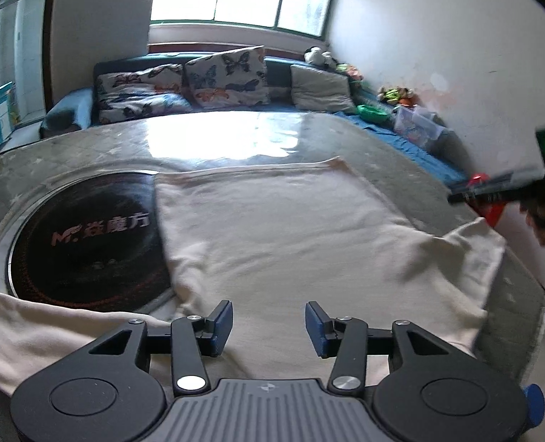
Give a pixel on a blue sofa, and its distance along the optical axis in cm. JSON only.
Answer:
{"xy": [70, 113], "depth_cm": 87.6}

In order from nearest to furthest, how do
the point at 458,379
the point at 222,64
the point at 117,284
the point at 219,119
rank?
the point at 458,379, the point at 117,284, the point at 219,119, the point at 222,64

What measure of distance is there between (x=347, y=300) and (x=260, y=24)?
3.042 m

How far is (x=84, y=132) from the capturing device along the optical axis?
381 millimetres

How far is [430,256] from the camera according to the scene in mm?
257

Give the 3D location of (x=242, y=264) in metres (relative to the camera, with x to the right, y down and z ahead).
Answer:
(-0.024, 0.035, 0.209)

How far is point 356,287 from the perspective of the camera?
0.213 m

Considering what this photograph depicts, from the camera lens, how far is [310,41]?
2532 mm

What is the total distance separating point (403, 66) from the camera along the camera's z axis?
1.895 meters

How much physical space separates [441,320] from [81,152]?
515 millimetres

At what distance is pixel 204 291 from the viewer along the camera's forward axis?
0.592 feet

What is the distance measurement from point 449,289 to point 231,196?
10.09 inches

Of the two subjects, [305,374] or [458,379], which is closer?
[458,379]

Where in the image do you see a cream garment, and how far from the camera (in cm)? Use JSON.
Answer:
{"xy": [275, 234], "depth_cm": 24.4}

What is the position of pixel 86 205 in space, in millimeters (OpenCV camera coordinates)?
(-202, -21, 236)

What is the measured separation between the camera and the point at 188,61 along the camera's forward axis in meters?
1.576

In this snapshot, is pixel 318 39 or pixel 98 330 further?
pixel 318 39

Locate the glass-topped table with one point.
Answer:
(88, 155)

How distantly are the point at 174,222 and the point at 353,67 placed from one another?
2.802m

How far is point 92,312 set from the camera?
0.482ft

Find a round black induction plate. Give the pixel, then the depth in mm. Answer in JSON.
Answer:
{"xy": [88, 234], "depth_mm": 206}
